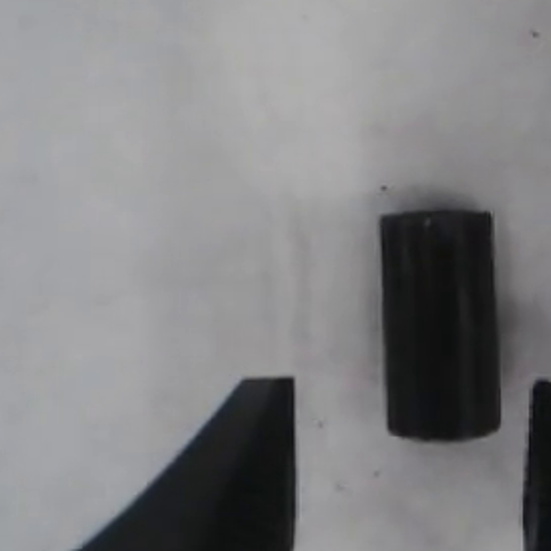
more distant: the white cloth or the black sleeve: white cloth
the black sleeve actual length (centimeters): 3.4
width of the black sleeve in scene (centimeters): 1.8
